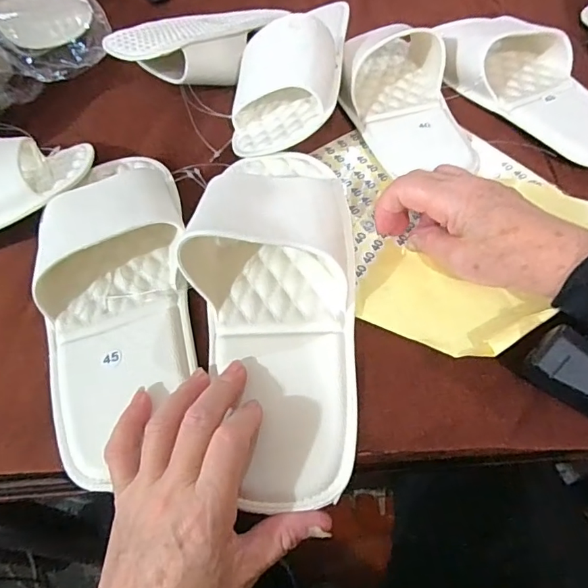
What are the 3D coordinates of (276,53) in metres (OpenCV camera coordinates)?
(-0.015, -0.203, 0.403)

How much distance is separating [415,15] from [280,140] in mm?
284

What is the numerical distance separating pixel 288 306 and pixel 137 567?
0.559 ft

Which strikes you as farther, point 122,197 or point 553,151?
point 553,151

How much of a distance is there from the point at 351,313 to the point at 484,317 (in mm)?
87

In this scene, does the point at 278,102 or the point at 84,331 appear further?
the point at 278,102

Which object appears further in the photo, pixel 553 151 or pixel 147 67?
pixel 147 67

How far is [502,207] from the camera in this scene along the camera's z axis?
0.944 feet

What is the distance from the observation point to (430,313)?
31.9 centimetres

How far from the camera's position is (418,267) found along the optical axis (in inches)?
13.55

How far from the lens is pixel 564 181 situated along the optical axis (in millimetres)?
381

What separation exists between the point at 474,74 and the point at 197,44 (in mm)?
246

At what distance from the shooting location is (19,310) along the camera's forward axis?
1.185 ft

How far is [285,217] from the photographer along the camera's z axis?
315mm

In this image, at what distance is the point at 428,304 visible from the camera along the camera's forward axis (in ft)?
1.065

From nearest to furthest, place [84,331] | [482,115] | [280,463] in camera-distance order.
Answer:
1. [280,463]
2. [84,331]
3. [482,115]

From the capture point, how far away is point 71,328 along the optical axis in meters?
0.329

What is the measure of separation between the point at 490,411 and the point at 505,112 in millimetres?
276

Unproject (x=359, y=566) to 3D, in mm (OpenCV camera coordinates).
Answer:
(69, 287, 501)

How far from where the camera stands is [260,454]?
272 millimetres

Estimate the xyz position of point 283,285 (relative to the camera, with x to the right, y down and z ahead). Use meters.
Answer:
(-0.007, -0.006, 0.332)

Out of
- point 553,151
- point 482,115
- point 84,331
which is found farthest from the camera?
point 482,115

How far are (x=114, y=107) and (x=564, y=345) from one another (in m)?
0.452
